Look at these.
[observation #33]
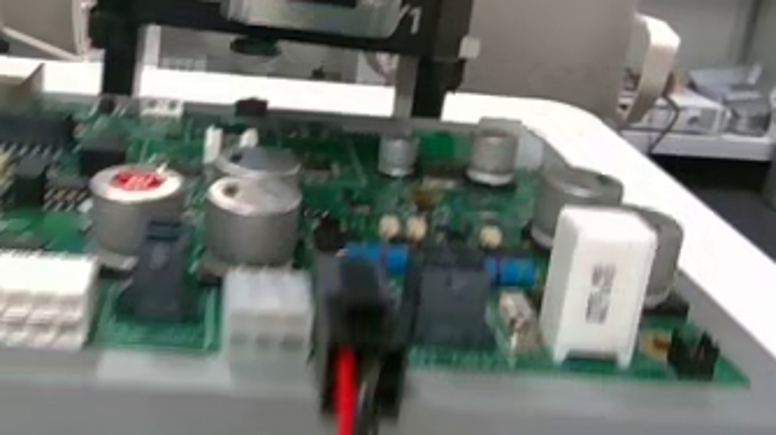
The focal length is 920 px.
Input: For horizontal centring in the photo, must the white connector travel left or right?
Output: right
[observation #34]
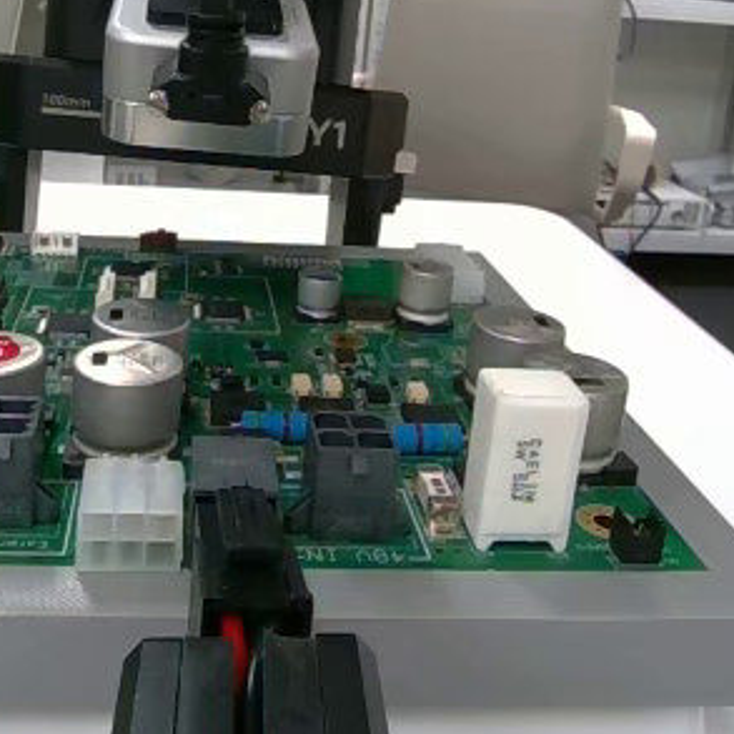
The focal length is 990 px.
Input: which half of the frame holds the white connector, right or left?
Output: left
